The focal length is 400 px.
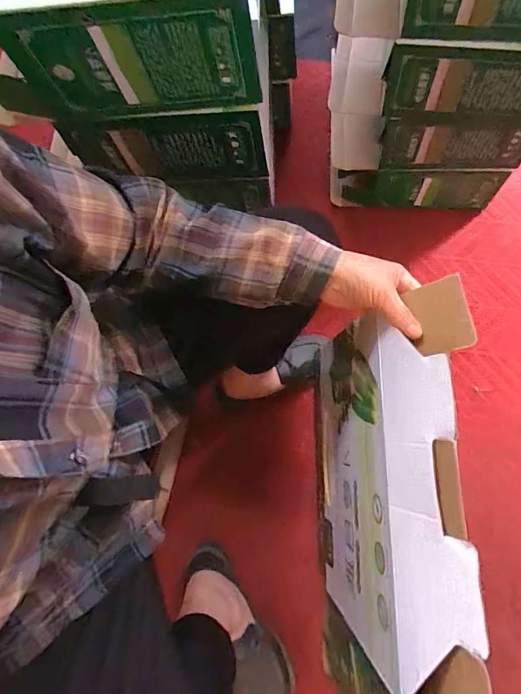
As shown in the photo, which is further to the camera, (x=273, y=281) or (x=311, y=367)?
(x=311, y=367)

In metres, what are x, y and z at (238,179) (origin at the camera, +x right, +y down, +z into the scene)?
(-0.033, -0.269, 0.607)

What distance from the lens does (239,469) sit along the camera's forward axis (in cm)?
81.4

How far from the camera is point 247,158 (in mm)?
564

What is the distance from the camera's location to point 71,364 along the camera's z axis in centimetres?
30.9

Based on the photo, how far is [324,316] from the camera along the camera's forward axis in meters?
0.895

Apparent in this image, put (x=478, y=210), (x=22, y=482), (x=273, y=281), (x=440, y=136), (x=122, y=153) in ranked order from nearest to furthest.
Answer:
1. (x=22, y=482)
2. (x=273, y=281)
3. (x=122, y=153)
4. (x=440, y=136)
5. (x=478, y=210)

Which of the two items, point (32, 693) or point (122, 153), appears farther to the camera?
point (122, 153)

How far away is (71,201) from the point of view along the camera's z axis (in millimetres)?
304

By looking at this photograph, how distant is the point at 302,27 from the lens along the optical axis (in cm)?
102.4

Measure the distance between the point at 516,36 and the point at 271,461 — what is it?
30.70 inches

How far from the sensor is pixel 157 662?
466mm

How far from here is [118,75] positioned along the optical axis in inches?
16.95

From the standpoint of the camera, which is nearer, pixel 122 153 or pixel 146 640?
pixel 146 640

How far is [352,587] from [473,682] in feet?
0.599

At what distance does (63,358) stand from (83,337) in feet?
0.099

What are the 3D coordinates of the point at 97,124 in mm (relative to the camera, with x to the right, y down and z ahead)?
(-209, -291, 500)

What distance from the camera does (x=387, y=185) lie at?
0.811 meters

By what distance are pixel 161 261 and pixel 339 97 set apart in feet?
1.625

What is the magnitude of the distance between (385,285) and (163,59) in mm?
345

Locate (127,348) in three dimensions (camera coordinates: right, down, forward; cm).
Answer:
(-15.0, -0.5, 48.3)

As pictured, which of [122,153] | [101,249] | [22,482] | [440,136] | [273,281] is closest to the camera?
[22,482]

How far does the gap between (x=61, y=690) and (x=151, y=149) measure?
0.601 metres
